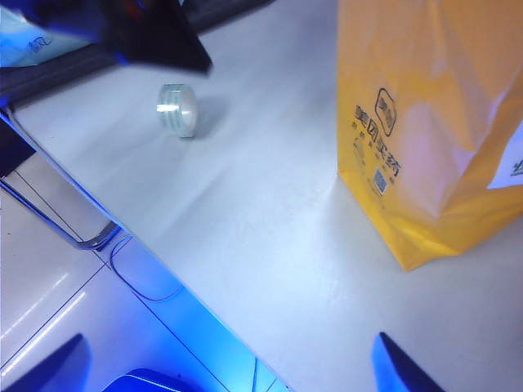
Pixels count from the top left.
L/R offset to the bag at <431, 73>: 7 centimeters to the right
TCP to the bag at <431, 73> along tool axis: 8 centimeters
